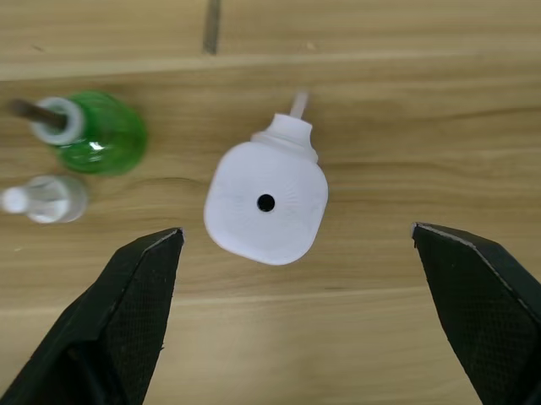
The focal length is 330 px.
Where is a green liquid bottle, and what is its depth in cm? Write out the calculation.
Position in the image: (102, 139)
Edge pixels: (34, 132), (145, 132)
Span in the image = 145 - 34 = 111 px
Actual span ≈ 5.8 cm
Depth = focal length * actual span / span in the image = 330 * 5.8 / 111 = 17.2 cm
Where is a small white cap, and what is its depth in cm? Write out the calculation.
Position in the image: (15, 200)
Edge pixels: (16, 187), (16, 213)
Span in the image = 213 - 187 = 26 px
Actual span ≈ 1.3 cm
Depth = focal length * actual span / span in the image = 330 * 1.3 / 26 = 16.5 cm
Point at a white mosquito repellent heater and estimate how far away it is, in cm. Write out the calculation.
Position in the image: (267, 196)
Edge pixels: (223, 157), (327, 193)
Span in the image = sqrt((327 - 223)^2 + (193 - 157)^2) = 110 px
Actual span ≈ 5.3 cm
Depth = focal length * actual span / span in the image = 330 * 5.3 / 110 = 15.9 cm
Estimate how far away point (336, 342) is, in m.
0.21
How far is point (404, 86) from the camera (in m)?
0.20
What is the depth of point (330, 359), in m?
0.21
